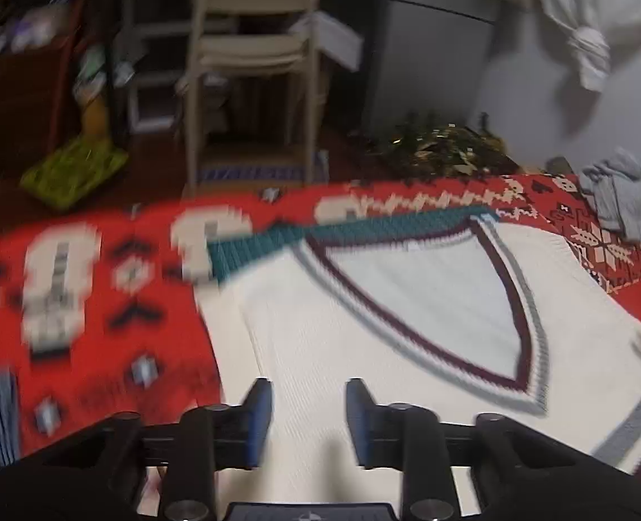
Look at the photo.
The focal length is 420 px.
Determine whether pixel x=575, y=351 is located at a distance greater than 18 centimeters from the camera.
yes
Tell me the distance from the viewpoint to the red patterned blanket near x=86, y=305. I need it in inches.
~10.2 inches
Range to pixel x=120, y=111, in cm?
~125.0 centimeters
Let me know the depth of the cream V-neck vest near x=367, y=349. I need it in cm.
~25.5 centimeters
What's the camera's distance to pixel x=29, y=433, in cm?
~17.9 centimeters
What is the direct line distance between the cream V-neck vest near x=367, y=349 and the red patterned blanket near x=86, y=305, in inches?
~7.7 inches
